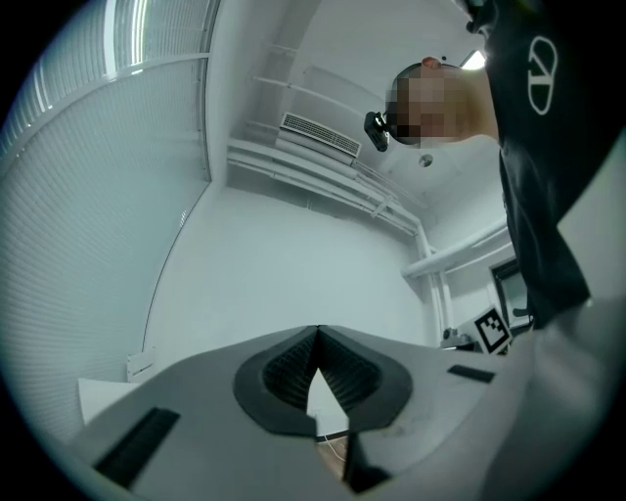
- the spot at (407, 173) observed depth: 6.8 feet
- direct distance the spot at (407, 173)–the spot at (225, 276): 9.7 feet
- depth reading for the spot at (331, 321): 4.6 feet
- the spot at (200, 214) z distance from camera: 4.2 feet
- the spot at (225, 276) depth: 4.1 feet
